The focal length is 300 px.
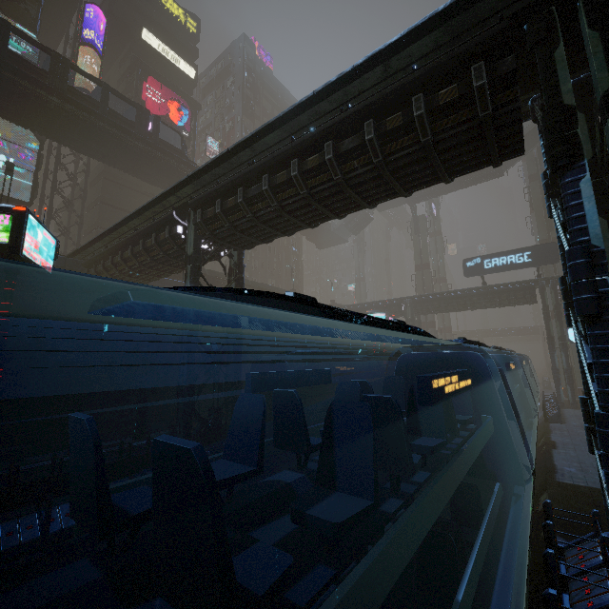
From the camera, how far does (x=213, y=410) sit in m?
14.6

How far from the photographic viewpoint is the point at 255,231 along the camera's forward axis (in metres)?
13.3

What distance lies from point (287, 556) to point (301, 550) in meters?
1.06

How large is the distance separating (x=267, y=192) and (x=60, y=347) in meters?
18.7

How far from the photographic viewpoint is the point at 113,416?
22.2 m

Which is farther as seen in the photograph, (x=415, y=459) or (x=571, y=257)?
(x=571, y=257)

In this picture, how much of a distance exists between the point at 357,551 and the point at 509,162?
164 feet

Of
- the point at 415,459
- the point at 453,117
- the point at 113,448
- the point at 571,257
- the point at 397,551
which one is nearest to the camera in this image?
the point at 397,551

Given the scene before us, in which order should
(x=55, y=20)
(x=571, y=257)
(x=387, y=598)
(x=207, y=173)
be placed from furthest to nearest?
(x=55, y=20), (x=207, y=173), (x=571, y=257), (x=387, y=598)

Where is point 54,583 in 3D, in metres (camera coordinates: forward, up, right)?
(1.87, -1.71, -1.53)

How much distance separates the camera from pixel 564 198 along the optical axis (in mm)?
6027

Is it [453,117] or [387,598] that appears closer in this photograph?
[387,598]

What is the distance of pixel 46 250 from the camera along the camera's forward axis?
420 inches

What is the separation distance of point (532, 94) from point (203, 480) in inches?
485

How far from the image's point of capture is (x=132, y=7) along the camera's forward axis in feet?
128

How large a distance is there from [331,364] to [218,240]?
34.9 m

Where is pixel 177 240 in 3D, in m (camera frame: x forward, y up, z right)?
(14.88, 3.14, -6.21)

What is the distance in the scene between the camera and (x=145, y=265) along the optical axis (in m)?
17.6

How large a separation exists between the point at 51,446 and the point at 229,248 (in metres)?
15.7

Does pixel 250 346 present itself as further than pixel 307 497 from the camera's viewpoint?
Yes

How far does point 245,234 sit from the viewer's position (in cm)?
1327

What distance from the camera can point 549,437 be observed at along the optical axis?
59.2 ft

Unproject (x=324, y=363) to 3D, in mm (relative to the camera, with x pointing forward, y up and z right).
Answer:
(44094, -8474, 2963)
